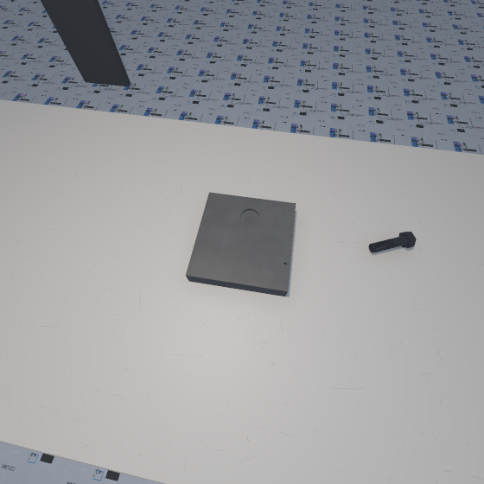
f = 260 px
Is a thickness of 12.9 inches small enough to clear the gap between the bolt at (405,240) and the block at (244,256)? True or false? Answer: false
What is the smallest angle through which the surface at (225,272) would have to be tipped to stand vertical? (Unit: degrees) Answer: 90
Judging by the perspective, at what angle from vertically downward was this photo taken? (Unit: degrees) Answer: 27
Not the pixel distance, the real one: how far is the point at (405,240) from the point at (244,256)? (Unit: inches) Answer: 13.0
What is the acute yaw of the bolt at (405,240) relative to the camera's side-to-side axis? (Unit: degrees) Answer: 14
